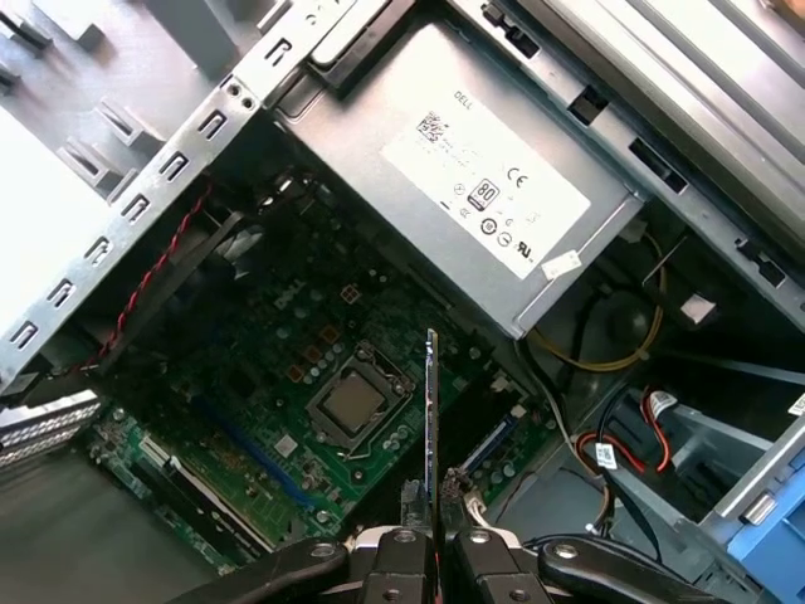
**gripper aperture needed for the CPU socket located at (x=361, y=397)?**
around 6.6 centimetres

